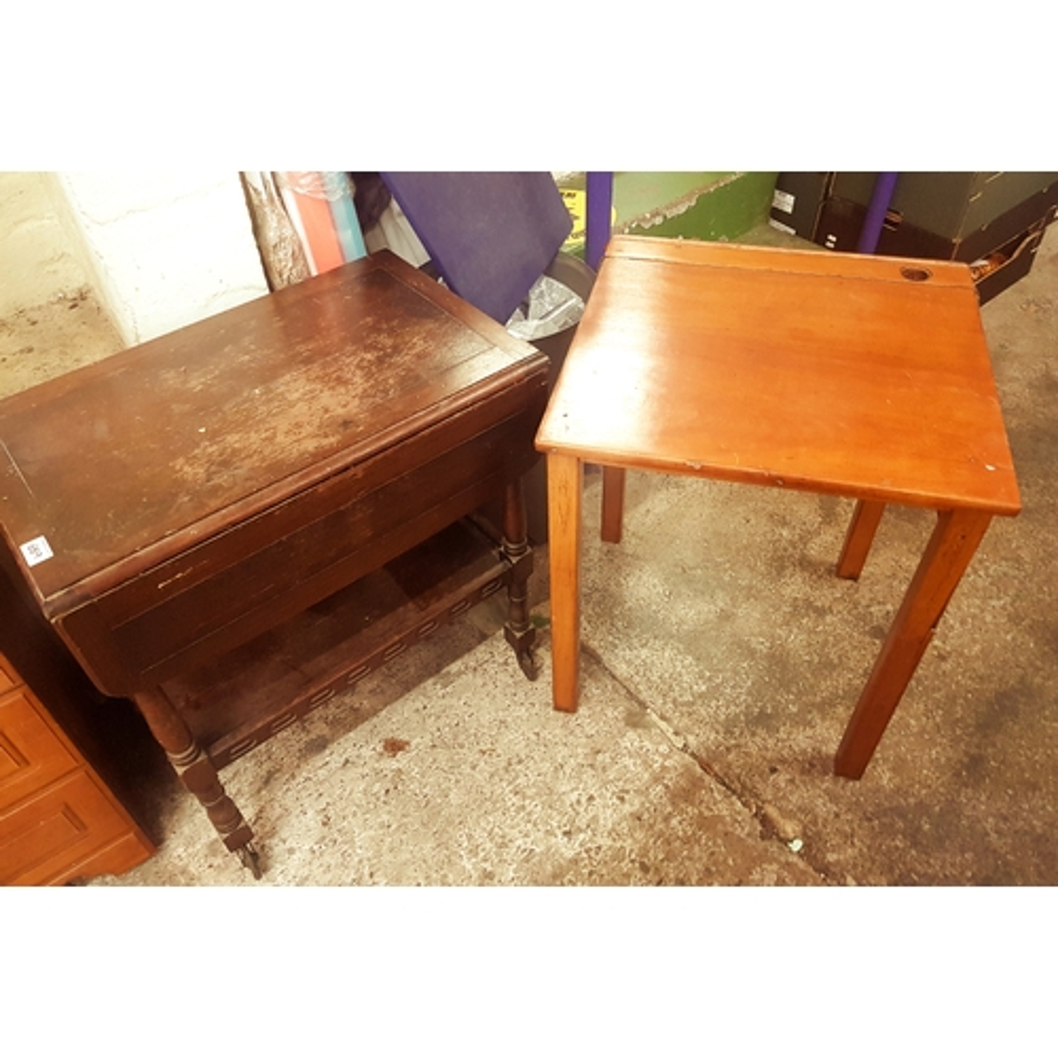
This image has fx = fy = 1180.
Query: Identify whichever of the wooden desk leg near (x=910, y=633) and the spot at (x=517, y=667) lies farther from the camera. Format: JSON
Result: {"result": "spot at (x=517, y=667)"}
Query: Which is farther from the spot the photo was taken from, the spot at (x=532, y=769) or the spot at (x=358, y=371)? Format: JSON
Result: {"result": "spot at (x=532, y=769)"}
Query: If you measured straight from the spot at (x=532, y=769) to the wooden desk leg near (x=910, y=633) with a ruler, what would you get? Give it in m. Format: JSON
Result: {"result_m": 0.7}
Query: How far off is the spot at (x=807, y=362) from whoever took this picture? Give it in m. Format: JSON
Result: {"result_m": 1.7}
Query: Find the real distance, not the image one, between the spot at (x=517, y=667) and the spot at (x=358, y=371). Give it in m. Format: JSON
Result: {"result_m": 0.7}
